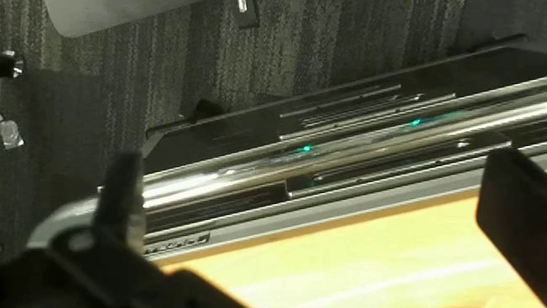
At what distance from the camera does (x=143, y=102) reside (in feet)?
4.442

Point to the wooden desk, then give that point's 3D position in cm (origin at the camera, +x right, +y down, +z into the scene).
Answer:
[393,258], at (9.3, 8.2, 49.5)

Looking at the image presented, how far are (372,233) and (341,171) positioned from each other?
0.056m

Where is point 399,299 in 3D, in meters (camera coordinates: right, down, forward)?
(0.100, 0.116, 0.504)

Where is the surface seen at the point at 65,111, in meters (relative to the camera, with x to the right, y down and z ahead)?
(-0.471, -0.097, 1.359)

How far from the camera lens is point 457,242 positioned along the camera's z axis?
0.495 m

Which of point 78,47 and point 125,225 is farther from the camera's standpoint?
point 78,47

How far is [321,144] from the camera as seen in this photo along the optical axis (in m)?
0.526

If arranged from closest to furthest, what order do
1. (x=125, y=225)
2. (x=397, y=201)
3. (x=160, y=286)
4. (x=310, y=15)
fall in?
(x=160, y=286), (x=125, y=225), (x=397, y=201), (x=310, y=15)

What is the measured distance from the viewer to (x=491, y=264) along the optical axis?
507 millimetres

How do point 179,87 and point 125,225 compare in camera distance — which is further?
point 179,87

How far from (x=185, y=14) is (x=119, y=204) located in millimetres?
1226

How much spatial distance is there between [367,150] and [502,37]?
936mm

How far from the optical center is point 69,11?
0.539 m

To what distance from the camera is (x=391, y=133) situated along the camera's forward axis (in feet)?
1.682

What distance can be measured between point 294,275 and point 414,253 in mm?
95

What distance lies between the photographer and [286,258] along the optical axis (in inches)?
19.98

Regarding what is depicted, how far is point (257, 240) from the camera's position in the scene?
1.623 feet
